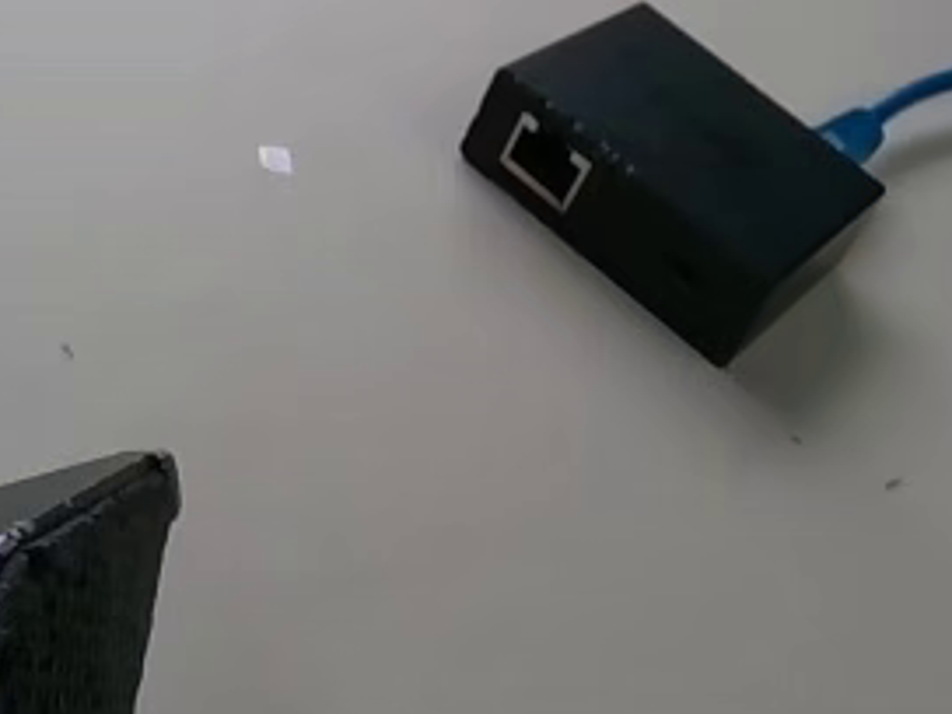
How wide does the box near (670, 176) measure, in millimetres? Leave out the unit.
57
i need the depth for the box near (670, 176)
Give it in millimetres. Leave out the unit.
216
